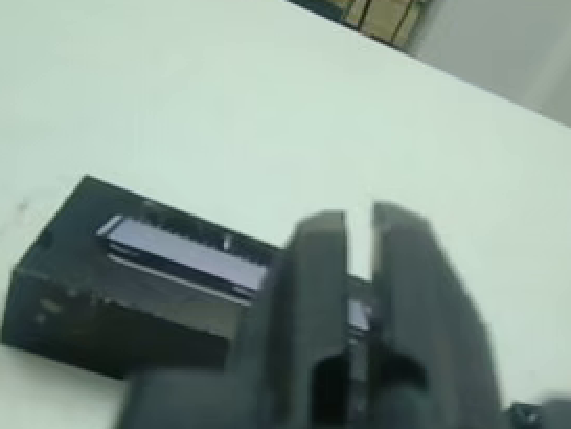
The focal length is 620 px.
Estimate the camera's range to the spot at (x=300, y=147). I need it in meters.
0.351m, roughly.

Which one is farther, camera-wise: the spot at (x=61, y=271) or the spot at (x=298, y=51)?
The spot at (x=298, y=51) is the more distant one.

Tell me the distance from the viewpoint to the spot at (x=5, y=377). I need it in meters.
Depth: 0.157m.

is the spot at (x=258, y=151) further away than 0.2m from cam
yes

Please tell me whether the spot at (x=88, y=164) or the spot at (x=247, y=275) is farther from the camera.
The spot at (x=88, y=164), I'd say.

